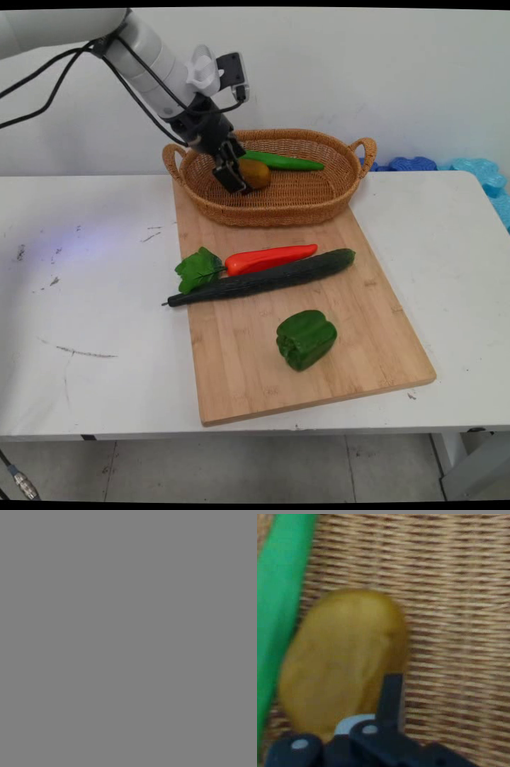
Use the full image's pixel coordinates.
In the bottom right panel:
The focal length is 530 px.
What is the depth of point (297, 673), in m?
0.270
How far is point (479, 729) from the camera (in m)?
0.295
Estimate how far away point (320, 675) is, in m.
0.267
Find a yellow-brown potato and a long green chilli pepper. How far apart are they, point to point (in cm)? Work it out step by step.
Yellow-brown potato: at (340, 658), depth ≈ 26.7 cm
Long green chilli pepper: at (262, 627), depth ≈ 28.6 cm
Gap in the image plane ≈ 4.8 cm
Depth gap = 28.6 - 26.7 = 1.9 cm
Straight-line distance = √(gap in the image plane² + depth gap²) = √(4.8² + 1.9²) = 5.2 cm
